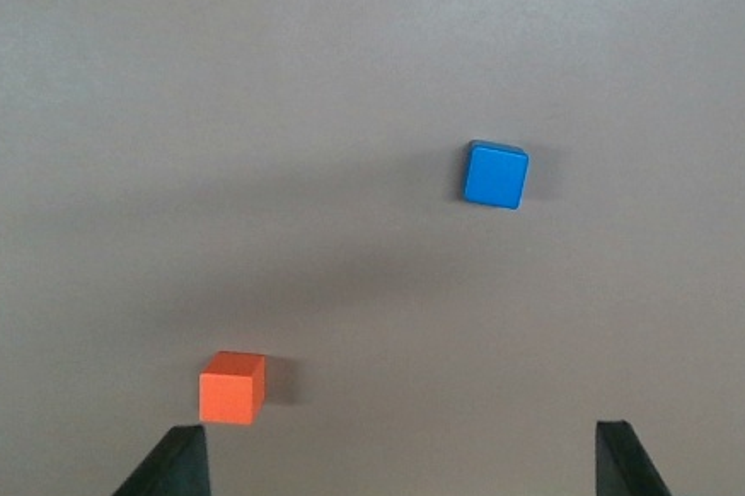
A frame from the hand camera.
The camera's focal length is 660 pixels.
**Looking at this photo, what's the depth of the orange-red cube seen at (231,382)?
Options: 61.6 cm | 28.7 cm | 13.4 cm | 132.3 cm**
61.6 cm

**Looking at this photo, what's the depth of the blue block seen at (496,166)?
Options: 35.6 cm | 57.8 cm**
57.8 cm

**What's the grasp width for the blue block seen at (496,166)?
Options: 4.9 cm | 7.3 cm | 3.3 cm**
4.9 cm

